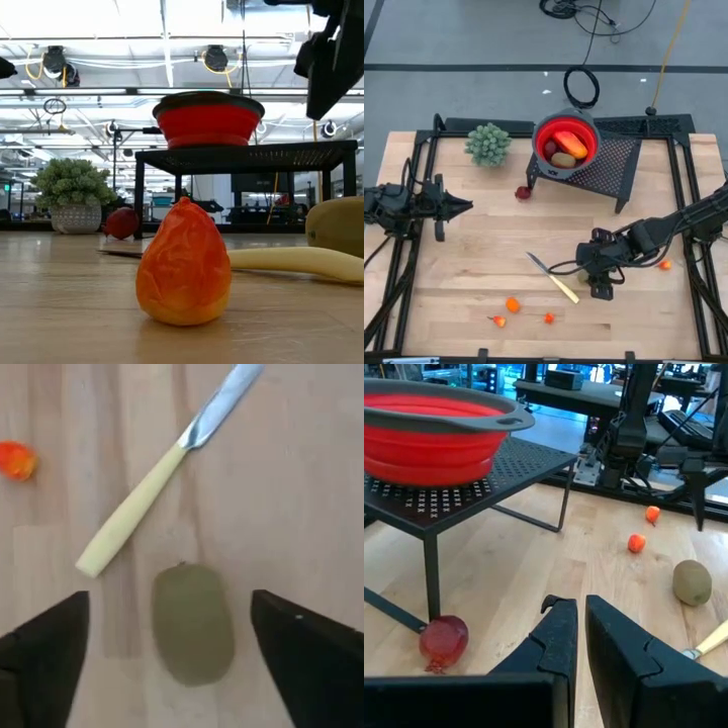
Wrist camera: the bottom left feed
What's nearer the camera in this picture, the brown kiwi-like fruit at [192, 621] or the knife at [157, 479]?
Answer:
the brown kiwi-like fruit
please estimate depth for pixel [187, 398]
Use cm. Roughly is fine.
Answer:
23 cm
Which is closer to the camera if you compare pixel [42, 425] and pixel [176, 667]?
Answer:
pixel [176, 667]
How far does the camera sit from pixel [294, 626], in cm? Roughly is fine.
Answer:
8 cm
For this image, determine the depth of pixel [246, 493]. Use cm. Roughly is fine.
Answer:
23 cm
Estimate the camera's range to pixel [206, 644]. Use cm. Roughly is fine.
Answer:
18 cm
Based on this photo, what's the distance between pixel [206, 644] and the knife at [157, 479], in cm? Roughly is fine.
Answer:
11 cm
What is the depth value of pixel [128, 675], in cm? Roughly is fine.
Answer:
22 cm
